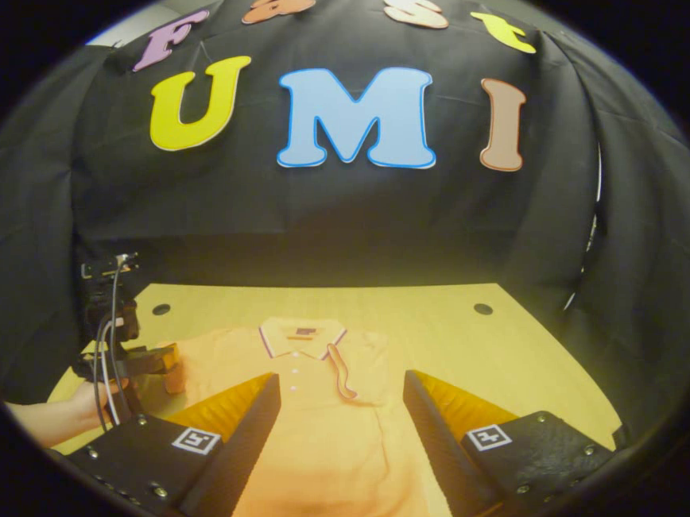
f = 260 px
From the viewpoint of this photo, the table at <530, 360> is 15 inches away.
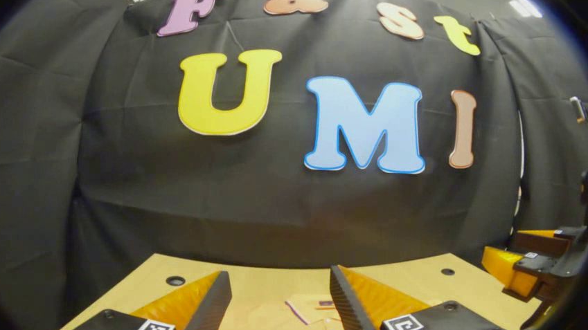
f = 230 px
From the viewpoint of this photo, the spot at pixel <165, 231> is 24 inches away.
